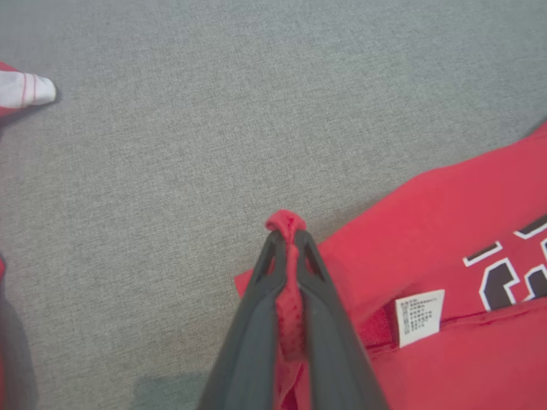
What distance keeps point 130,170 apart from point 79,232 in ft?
0.15

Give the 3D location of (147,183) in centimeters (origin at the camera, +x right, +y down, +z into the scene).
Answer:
(-7.7, -1.3, 18.1)

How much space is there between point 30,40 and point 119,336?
242 millimetres

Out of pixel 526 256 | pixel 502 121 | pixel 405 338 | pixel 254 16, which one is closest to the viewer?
pixel 405 338

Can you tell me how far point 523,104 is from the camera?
191 mm

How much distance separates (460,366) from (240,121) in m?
0.19

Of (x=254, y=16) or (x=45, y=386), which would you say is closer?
(x=45, y=386)

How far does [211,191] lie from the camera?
0.584ft

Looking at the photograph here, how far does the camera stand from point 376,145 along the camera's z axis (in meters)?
0.18

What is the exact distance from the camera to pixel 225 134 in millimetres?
189

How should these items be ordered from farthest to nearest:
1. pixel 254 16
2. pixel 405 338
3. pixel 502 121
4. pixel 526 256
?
1. pixel 254 16
2. pixel 502 121
3. pixel 526 256
4. pixel 405 338

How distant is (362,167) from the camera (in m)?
0.18

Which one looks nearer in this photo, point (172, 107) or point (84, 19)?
point (172, 107)

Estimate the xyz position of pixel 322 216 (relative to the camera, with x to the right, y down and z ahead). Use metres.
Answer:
(0.030, 0.007, 0.171)

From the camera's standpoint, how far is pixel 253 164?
182 mm

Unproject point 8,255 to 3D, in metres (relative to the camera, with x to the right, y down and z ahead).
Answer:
(-0.156, 0.030, 0.174)

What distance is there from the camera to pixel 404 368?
14.0cm

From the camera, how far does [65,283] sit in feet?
0.55

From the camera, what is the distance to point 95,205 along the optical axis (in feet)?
0.59

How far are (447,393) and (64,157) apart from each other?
10.34 inches

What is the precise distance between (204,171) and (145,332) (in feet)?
0.32

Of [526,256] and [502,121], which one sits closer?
[526,256]

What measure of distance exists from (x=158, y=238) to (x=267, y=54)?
5.91 inches
